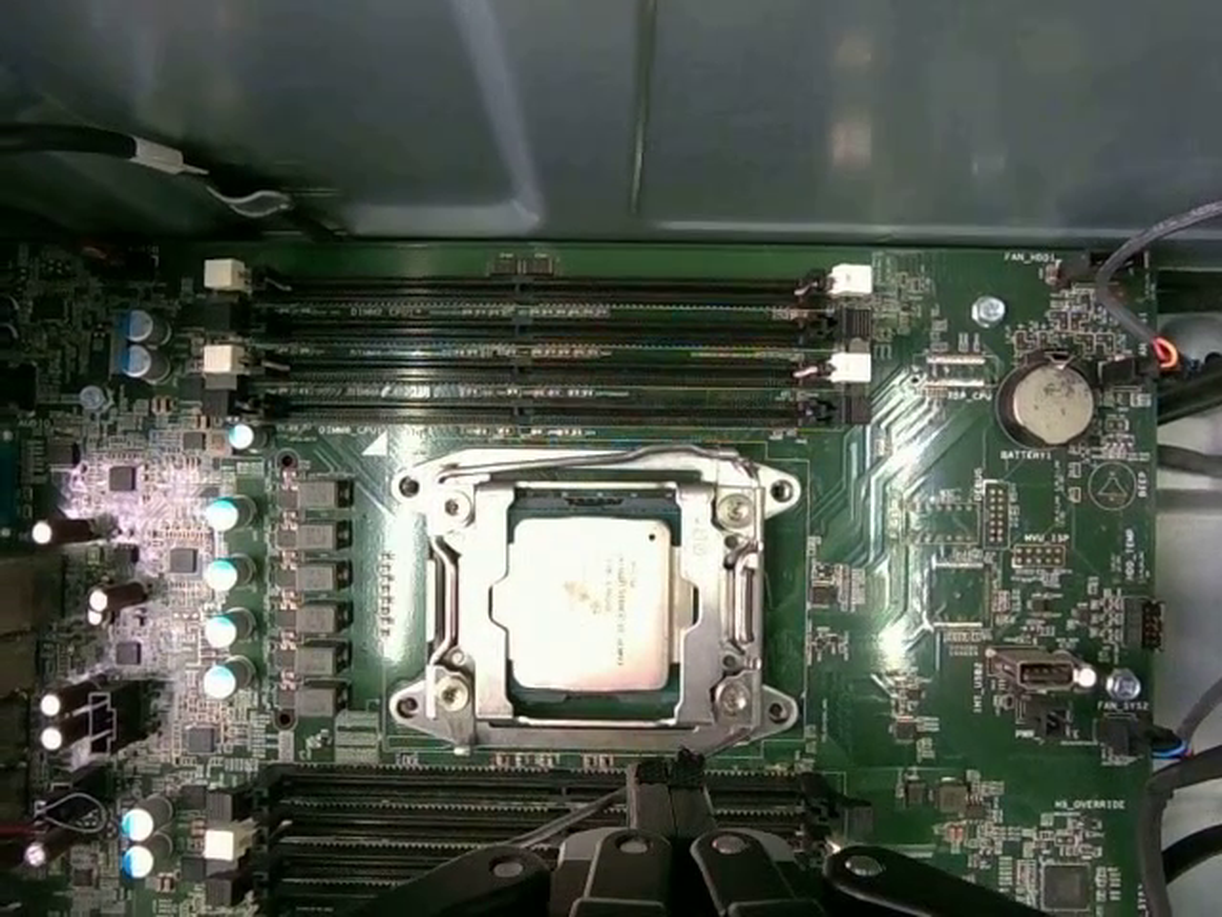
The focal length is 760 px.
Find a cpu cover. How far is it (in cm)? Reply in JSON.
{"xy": [724, 575], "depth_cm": 18.5}
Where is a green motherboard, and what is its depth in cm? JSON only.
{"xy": [917, 575], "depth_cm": 19.1}
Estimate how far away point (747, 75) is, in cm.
11.6
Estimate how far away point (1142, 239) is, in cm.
16.4
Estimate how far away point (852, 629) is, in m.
0.191
